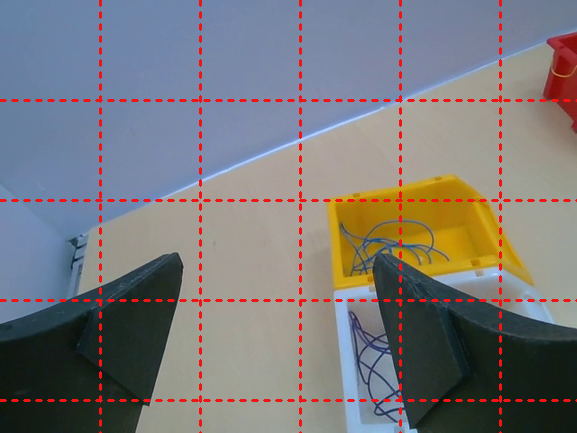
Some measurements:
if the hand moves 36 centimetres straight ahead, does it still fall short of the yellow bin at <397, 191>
no
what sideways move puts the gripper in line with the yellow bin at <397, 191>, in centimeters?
12.1 centimetres right
